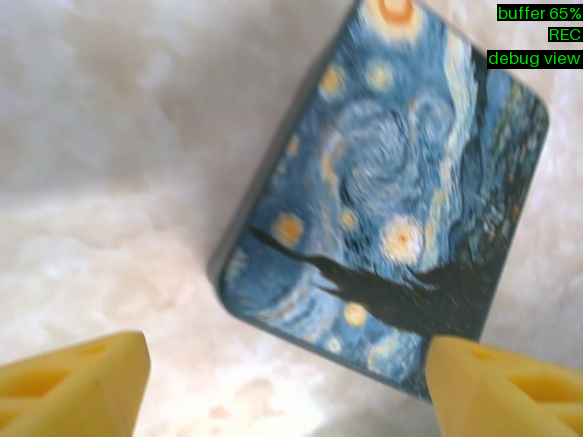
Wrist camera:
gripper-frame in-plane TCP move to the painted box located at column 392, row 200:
right 47 millimeters and up 9 millimeters
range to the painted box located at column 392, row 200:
163 millimeters
